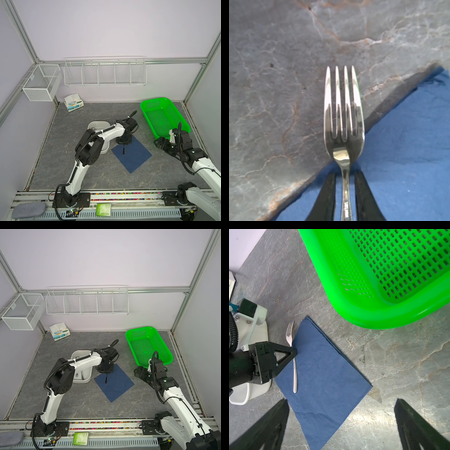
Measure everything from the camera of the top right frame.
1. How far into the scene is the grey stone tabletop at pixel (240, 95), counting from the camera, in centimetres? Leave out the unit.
8.0
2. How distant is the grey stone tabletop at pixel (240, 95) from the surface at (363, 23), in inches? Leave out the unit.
3.3
